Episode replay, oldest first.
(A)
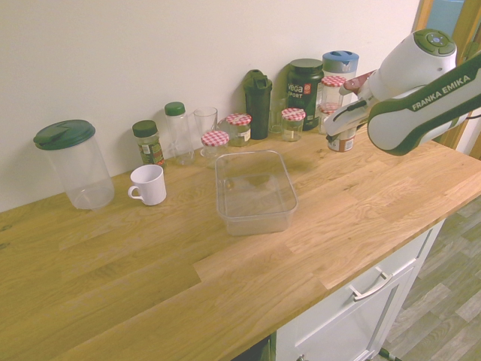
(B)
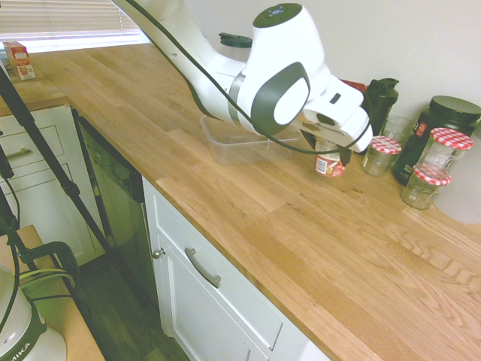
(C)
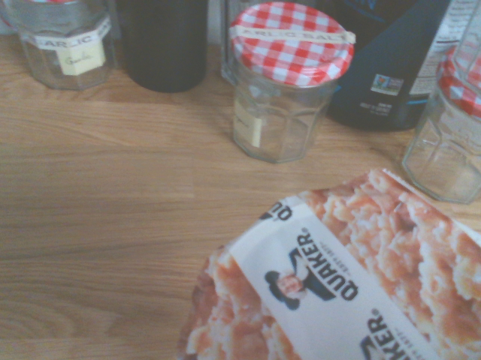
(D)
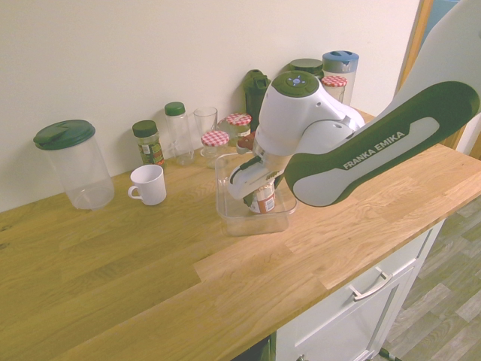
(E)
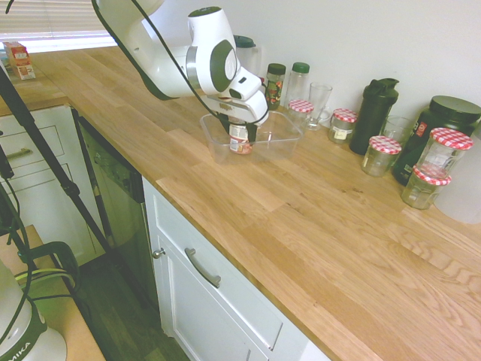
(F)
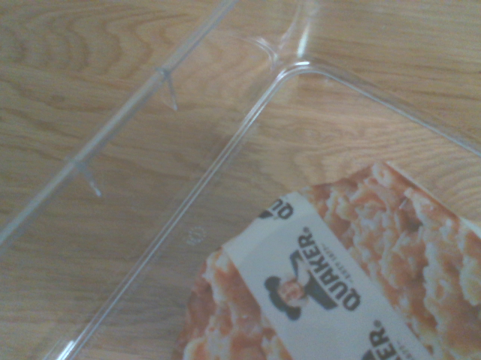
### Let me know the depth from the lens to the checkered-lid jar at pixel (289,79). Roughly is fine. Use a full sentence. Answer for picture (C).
The estimated depth of the checkered-lid jar at pixel (289,79) from the camera is 12 in.

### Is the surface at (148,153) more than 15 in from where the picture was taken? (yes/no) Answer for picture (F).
No.

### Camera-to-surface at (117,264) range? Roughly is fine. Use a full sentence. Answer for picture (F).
Judging by eye, the surface at (117,264) is 9 in from the camera.

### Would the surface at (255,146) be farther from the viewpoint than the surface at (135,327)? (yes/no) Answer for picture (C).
Yes.

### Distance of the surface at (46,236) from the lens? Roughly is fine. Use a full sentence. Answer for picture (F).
The surface at (46,236) is at a depth of 9 in.

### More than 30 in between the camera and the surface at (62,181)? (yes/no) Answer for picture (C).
No.

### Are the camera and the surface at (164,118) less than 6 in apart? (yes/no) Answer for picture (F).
No.

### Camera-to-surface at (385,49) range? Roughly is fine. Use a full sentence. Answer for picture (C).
Along the camera's viewing axis, the surface at (385,49) is 13 in out.

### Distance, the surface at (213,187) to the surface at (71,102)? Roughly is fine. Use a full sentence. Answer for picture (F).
The estimated distance from the surface at (71,102) to the surface at (213,187) is 4 in.

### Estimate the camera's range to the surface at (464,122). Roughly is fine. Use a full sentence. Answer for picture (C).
The distance between the camera and the surface at (464,122) comes out to 12 in.

